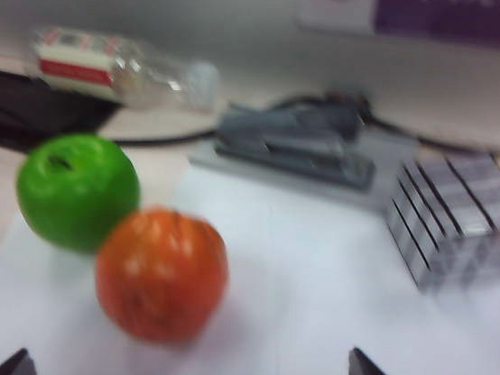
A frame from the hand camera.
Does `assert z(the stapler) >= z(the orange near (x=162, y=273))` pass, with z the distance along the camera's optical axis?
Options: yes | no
yes
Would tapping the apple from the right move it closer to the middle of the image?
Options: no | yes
no
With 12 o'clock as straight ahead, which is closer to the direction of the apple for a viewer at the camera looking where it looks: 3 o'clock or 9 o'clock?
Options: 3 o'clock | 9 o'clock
9 o'clock
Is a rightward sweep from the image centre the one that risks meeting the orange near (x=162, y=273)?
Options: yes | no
no
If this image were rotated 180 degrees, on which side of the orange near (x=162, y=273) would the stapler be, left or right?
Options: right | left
left
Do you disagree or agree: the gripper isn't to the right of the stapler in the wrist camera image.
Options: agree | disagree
agree
